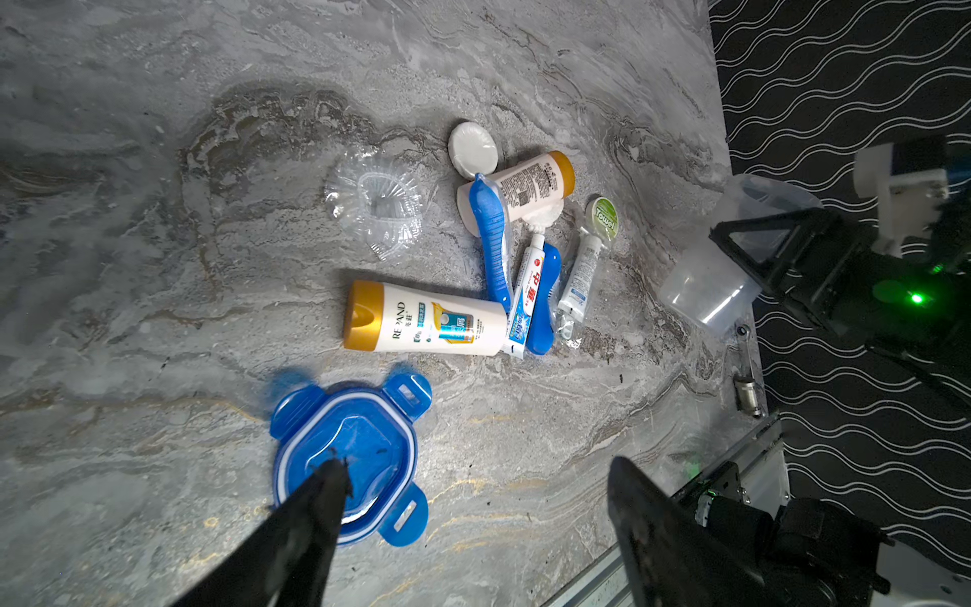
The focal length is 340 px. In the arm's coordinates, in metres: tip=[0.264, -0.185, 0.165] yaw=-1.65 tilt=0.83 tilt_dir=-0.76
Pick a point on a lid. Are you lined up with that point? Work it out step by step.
Lid: at (352, 424)
Where the gripper would land if it went straight down: (349, 401)
Gap right in the picture ≈ 0.004 m
Gap up in the picture ≈ -0.014 m
Picture right, in the arm's axes = (cos(yaw), sin(yaw)) = (cos(-1.65), sin(-1.65)) = (-0.079, -0.997)
Picture up, in the arm's axes = (-sin(yaw), cos(yaw)) = (0.997, -0.079)
Move = gap right × picture right + gap up × picture up = 0.004 × (-0.079, -0.997) + (-0.014) × (0.997, -0.079) = (-0.014, -0.003) m
Target = tip + move = (0.264, -0.185) + (-0.014, -0.003) = (0.250, -0.188) m
Length of the move = √((-0.014)² + (-0.003)²) = 0.014 m
Lined up (within 0.02 m)? 0.014 < 0.02, so yes
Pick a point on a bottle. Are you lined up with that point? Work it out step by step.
Bottle: at (396, 319)
Where the gripper would land if it went straight down: (349, 401)
Gap right in the picture ≈ 0.023 m
Gap up in the picture ≈ 0.049 m
Picture right, in the arm's axes = (cos(yaw), sin(yaw)) = (cos(-1.65), sin(-1.65)) = (-0.079, -0.997)
Picture up, in the arm's axes = (-sin(yaw), cos(yaw)) = (0.997, -0.079)
Move = gap right × picture right + gap up × picture up = 0.023 × (-0.079, -0.997) + 0.049 × (0.997, -0.079) = (0.047, -0.027) m
Target = tip + move = (0.264, -0.185) + (0.047, -0.027) = (0.311, -0.212) m
Length of the move = √(0.047² + (-0.027)²) = 0.054 m
Lined up (within 0.02 m)? 0.054 ≥ 0.02, so no
